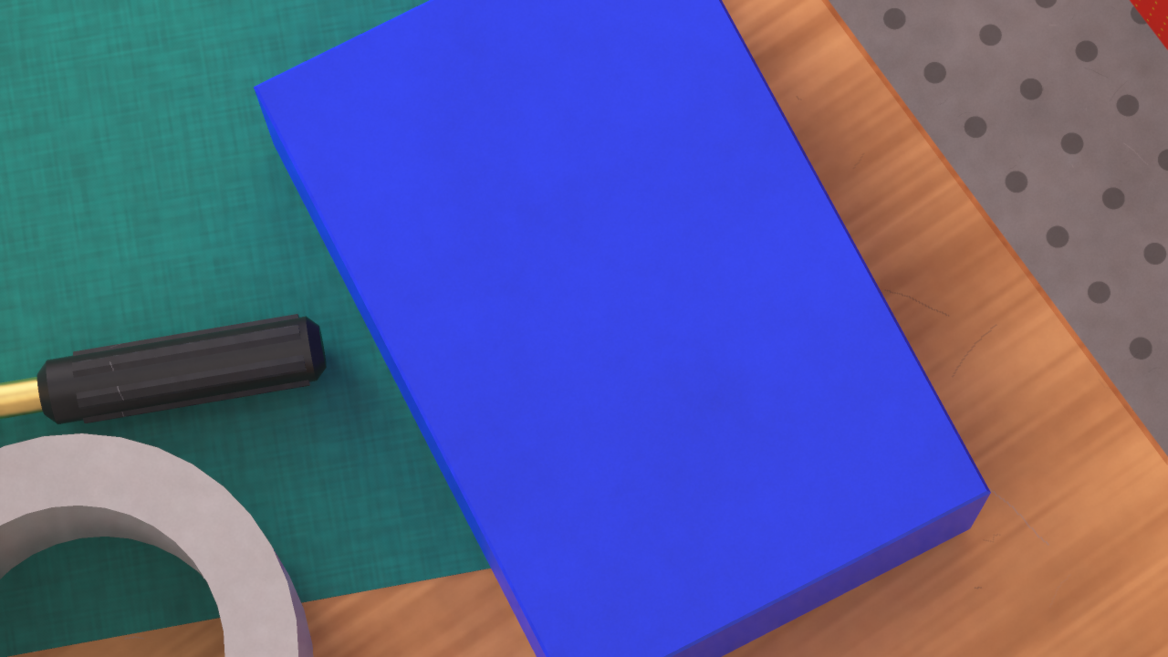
the screwdriver seen at column 172, row 371 to the spot at pixel column 601, row 437 straight line - 5 inches
the spot at pixel column 680, row 46 range from camera - 36 inches
camera depth of the screwdriver seen at column 172, row 371 - 37 inches
the spot at pixel column 991, row 407 camera range - 38 inches
3D dist the spot at pixel column 991, row 407 to the spot at pixel column 147, row 463 - 9 inches
depth reading for the spot at pixel column 601, row 437 - 35 inches
sensor-to-spot at pixel column 481, row 51 distance - 36 inches
distance the spot at pixel column 505, row 185 to the spot at pixel column 351, row 334 - 3 inches
